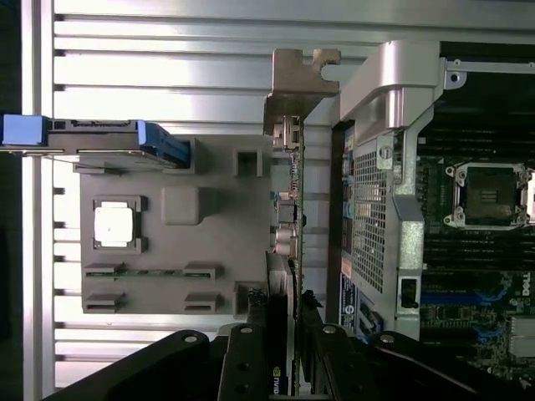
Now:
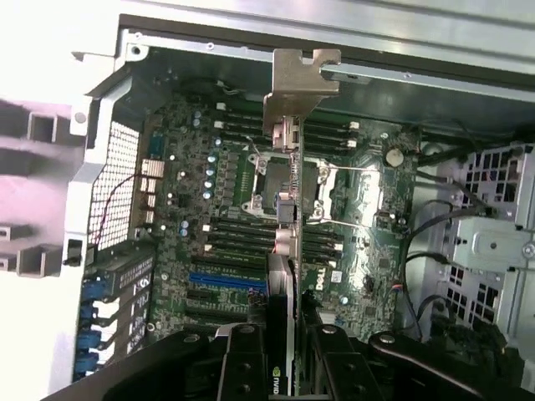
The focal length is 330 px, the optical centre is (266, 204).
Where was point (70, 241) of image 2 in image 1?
[403, 280]
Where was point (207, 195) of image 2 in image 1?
hidden
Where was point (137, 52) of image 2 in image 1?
[454, 79]
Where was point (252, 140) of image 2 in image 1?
[447, 153]
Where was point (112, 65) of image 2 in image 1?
[431, 95]
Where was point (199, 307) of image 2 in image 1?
hidden
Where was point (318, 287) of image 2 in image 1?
[524, 293]
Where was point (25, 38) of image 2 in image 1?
[197, 72]
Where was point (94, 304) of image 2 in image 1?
hidden
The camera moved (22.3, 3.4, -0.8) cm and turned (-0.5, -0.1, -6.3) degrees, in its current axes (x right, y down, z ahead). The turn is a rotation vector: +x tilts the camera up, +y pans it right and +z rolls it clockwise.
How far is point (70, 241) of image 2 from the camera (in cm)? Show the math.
Match in image 1: (403, 280)
Lens distortion: small
With the camera's turn undone = (403, 280) rotated by (0.5, 0.1, 6.3) degrees = (394, 292)
Disparity in x = 394 - 70 = 324 px
Pixels from centre = 394 - 266 = 128 px
Depth = (focal length * move right - pixels from centre * move ahead) / disparity = (330 * 22.3 - 128 * (-0.8)) / 324 = (7359 - (-102.4)) / 324 = 7461.4 / 324 = 23.0 cm
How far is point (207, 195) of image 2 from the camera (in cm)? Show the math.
Match in image 1: hidden, so can't triangulate
Depth: about 36.6 cm
